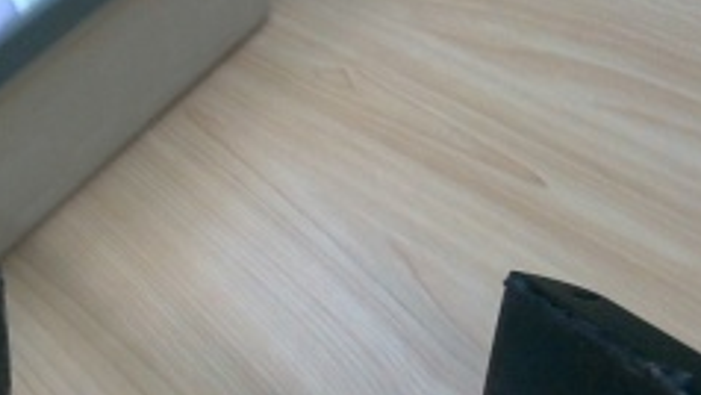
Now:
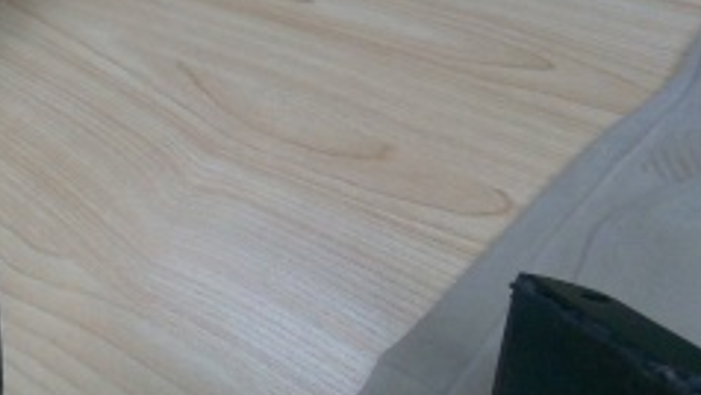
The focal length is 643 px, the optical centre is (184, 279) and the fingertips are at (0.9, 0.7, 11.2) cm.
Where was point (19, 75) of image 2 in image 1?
[207, 220]
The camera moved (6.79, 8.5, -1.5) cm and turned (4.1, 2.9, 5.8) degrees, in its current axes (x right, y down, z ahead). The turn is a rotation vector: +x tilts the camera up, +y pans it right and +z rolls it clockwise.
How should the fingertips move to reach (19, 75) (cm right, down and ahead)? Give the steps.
Same point in image 1: (207, 220)
Lens distortion: small
Corrected for the turn = (207, 220) rotated by (-4.1, -2.9, -5.8) degrees = (171, 266)
Shift in y = 266 - 75 = 191 px
Pixels from centre = 266 - 279 = -13 px
Depth = (focal length × move down - pixels from centre × move ahead) / shift = (643 × 8.5 - (-13) × (-1.5)) / 191 = (5465.5 - 19.5) / 191 = 5446 / 191 = 28.5 cm
Right of the camera = (x - centre x) × depth / focal length = (19 - 184) × 28.5 / 643 = -7.3 cm
Down from the camera = (y - centre y) × depth / focal length = (75 - 279) × 28.5 / 643 = -9.0 cm
Offset = (right, down, depth) - fingertips = (-7.3, -9.0, 28.5) - (0.9, 0.7, 11.2) = (-8.2, -9.7, 17.3) cm
Between the fingers? no
